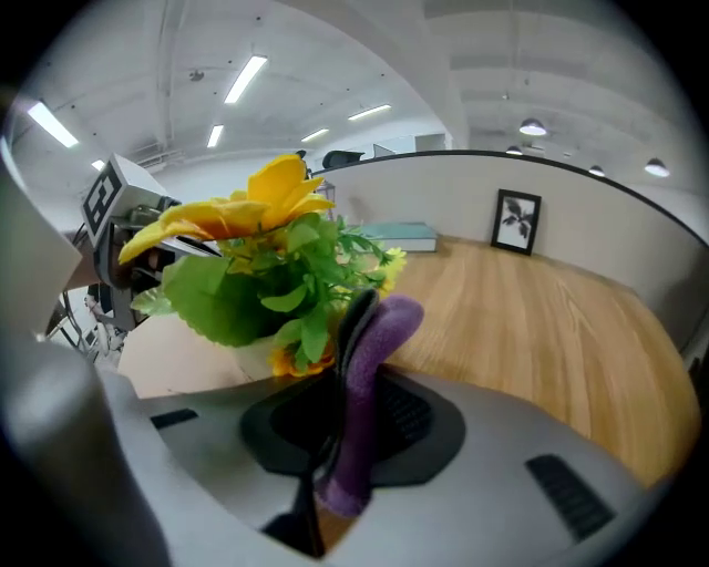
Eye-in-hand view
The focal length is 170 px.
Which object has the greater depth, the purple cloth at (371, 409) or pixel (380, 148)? pixel (380, 148)
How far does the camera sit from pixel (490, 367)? approx. 0.123m
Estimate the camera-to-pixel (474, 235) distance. approx. 0.413m
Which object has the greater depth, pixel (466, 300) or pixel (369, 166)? pixel (369, 166)
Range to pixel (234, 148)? approx. 3.590m
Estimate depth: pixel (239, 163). approx. 3.925m
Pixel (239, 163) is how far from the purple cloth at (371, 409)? approx. 6.391m
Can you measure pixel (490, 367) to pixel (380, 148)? approx. 3.704m
